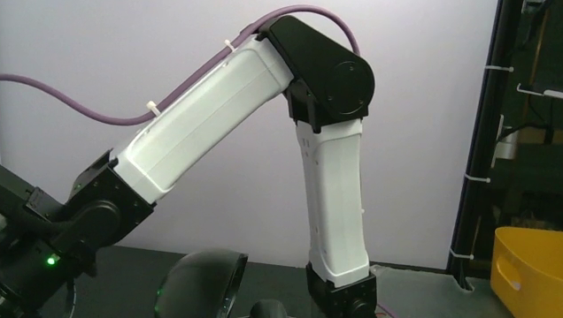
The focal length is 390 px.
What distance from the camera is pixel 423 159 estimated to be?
0.774 m

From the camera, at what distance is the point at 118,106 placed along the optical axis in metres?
0.785

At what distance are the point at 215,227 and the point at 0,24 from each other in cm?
61.2

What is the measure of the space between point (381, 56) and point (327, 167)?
1.384ft

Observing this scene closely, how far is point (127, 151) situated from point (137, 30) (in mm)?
526

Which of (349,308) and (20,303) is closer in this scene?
(20,303)

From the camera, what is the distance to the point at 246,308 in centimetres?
62.7

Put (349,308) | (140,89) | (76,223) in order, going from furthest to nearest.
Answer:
1. (140,89)
2. (349,308)
3. (76,223)

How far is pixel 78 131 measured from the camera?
2.628 feet

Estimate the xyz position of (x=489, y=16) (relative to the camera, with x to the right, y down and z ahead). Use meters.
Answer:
(0.379, -0.260, 0.711)

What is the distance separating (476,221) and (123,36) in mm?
792

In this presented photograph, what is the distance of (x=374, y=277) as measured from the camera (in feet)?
1.493

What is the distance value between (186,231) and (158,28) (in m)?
0.425

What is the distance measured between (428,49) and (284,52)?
494 mm

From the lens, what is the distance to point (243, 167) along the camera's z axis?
0.793 metres

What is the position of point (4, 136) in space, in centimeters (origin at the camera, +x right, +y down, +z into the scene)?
(-60.8, -4.9, 81.4)

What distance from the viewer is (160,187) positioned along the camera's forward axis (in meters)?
0.331

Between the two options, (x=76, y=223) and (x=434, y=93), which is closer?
(x=76, y=223)

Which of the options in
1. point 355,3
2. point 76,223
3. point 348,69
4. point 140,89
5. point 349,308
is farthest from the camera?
point 140,89

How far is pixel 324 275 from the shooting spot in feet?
1.453

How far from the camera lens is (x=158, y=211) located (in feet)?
2.703

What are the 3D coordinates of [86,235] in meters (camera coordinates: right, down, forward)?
(-0.157, 0.061, 0.301)

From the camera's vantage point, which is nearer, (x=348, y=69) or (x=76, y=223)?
(x=76, y=223)
